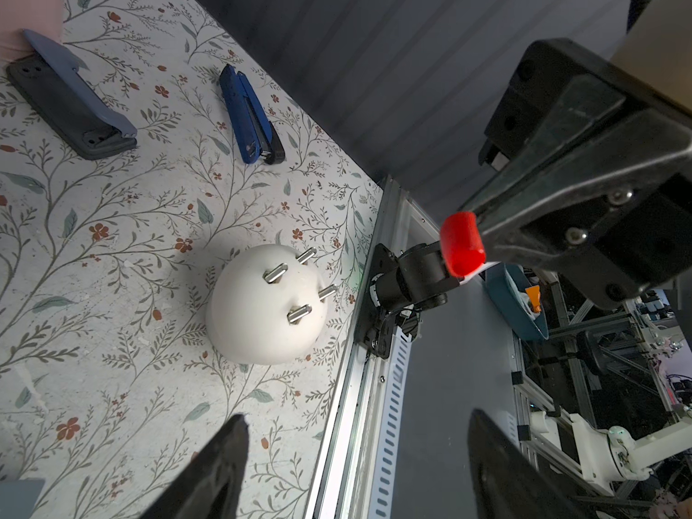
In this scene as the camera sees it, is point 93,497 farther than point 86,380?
No

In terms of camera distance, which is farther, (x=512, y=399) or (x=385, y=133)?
(x=512, y=399)

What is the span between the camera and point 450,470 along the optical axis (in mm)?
505

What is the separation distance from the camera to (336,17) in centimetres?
54.1

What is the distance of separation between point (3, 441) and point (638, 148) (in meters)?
0.393

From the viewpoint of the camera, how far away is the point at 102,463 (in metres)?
0.253

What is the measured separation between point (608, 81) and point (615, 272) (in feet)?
0.235

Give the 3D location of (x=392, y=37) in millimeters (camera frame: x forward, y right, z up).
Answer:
(539, 84, 370)

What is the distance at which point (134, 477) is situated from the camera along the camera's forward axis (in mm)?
262

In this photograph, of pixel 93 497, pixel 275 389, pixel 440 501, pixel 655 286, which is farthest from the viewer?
pixel 440 501

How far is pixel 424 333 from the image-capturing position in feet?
1.942

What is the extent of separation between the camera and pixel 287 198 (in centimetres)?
48.9

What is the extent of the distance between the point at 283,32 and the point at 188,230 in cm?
43.1

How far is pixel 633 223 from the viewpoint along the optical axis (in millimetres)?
122

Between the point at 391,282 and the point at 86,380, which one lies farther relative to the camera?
the point at 391,282

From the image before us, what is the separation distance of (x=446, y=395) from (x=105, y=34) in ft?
2.366

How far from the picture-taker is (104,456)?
0.839 feet

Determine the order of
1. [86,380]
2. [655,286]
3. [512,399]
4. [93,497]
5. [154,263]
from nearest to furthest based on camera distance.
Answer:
[655,286], [93,497], [86,380], [154,263], [512,399]

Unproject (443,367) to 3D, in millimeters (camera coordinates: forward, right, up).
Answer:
(593, 189, -195)

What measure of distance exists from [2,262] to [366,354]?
0.407 meters

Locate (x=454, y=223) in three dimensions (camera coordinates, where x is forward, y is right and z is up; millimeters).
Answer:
(95, 34, 10)

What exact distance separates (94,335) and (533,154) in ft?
1.147

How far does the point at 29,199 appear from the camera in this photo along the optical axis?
283mm
